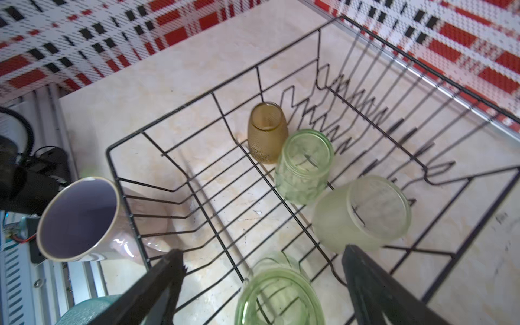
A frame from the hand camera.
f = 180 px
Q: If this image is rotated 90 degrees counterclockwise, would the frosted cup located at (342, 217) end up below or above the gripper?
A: Above.
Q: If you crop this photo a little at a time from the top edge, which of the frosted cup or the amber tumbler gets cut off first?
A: The amber tumbler.
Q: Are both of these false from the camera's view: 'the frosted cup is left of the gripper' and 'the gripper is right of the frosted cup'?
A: Yes.
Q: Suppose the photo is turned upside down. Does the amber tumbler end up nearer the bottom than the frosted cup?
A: Yes.
